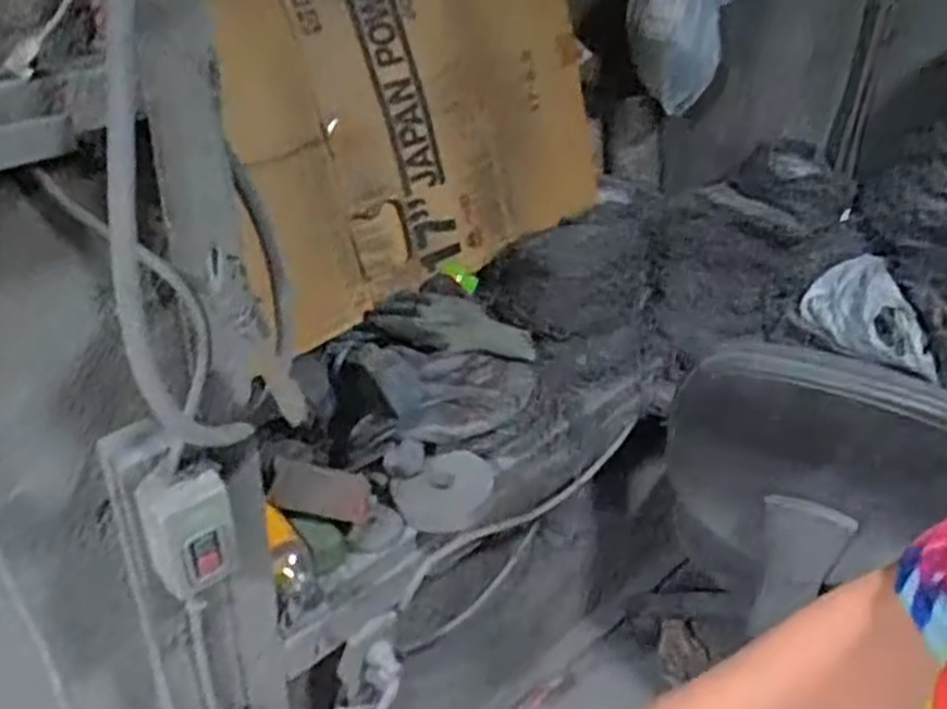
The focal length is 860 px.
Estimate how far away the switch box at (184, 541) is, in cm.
70.1
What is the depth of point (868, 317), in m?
1.12
